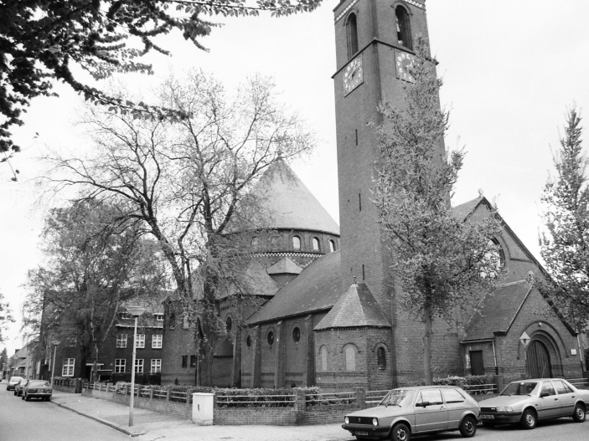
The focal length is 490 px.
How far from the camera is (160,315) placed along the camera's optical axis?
39460 mm

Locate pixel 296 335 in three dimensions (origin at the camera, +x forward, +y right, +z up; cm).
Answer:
(2901, 11, -684)

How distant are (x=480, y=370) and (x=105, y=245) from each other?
19349mm

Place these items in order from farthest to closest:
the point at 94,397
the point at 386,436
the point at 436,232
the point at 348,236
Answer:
1. the point at 94,397
2. the point at 348,236
3. the point at 436,232
4. the point at 386,436

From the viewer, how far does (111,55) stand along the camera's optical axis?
7997 mm

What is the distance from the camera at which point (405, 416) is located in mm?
12583

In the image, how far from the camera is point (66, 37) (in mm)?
7569

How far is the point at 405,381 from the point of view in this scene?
21.7 meters

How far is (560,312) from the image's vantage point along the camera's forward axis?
803 inches

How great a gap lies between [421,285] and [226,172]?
11.4 m

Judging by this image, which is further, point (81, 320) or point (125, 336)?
point (125, 336)

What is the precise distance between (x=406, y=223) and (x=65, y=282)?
30.5 m

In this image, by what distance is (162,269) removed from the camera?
22388 mm

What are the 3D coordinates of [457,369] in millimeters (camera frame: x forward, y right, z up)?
(23081, 7777, -7133)

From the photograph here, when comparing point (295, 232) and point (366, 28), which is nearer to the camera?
point (366, 28)

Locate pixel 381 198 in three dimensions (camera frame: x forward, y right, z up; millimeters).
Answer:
(16753, 3015, 754)

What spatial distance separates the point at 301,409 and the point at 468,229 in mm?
8226

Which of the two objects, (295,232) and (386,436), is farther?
(295,232)

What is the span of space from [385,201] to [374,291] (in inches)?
332

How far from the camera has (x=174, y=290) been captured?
2423 centimetres

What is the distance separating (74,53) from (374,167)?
18258 millimetres

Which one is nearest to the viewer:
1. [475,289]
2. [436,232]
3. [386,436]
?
[386,436]

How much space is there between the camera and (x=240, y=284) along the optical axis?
23.6 metres
